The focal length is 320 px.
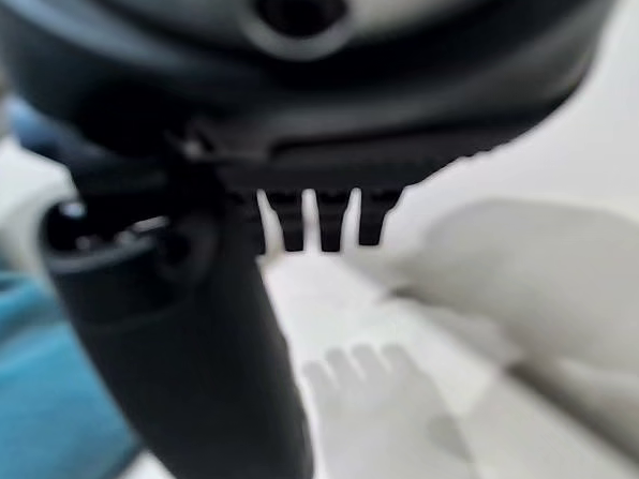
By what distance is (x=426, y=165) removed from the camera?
0.07 meters

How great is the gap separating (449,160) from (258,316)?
2.14 inches

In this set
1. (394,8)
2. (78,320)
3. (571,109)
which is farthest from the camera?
(571,109)

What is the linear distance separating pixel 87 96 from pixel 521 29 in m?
0.06

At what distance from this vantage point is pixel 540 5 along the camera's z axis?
0.138 feet

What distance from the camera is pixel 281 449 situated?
0.291ft

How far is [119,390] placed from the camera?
70 mm

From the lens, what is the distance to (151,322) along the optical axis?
0.206 feet

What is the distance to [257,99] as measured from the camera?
0.161 feet

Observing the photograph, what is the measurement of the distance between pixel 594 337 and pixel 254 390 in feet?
0.46

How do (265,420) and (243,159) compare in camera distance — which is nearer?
(243,159)

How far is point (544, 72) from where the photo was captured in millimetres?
50

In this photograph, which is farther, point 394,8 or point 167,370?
point 167,370

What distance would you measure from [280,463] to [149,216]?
0.250ft

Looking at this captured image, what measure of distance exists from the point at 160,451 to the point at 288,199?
0.257ft

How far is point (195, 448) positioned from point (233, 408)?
1.5 cm

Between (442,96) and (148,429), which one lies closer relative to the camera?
(442,96)

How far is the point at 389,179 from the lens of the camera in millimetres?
72

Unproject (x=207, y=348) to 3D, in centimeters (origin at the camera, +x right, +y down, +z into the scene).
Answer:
(-2.4, 2.3, 6.8)

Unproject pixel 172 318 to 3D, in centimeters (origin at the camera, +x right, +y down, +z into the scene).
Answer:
(-2.9, 1.6, 6.3)

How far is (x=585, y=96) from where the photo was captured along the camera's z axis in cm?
14.6

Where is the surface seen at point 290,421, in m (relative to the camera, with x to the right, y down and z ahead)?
(-0.008, 0.051, 0.089)

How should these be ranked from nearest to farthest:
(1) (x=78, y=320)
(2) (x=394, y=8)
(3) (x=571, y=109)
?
1. (2) (x=394, y=8)
2. (1) (x=78, y=320)
3. (3) (x=571, y=109)
